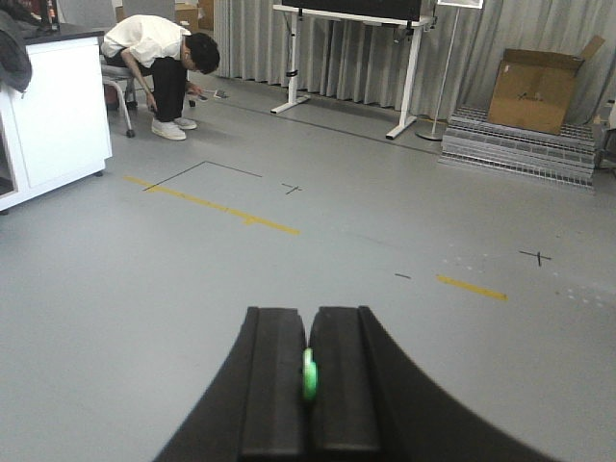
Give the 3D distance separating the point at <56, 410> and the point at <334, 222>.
Around 1.43 m.
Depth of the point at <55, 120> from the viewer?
Around 2.28 m.
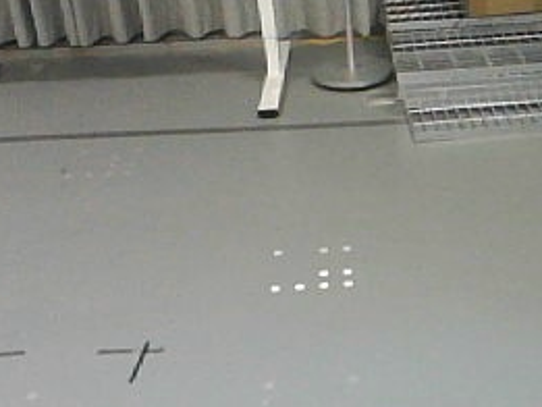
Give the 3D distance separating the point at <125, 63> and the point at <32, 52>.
Around 0.40 m.
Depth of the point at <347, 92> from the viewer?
Around 3.17 m.
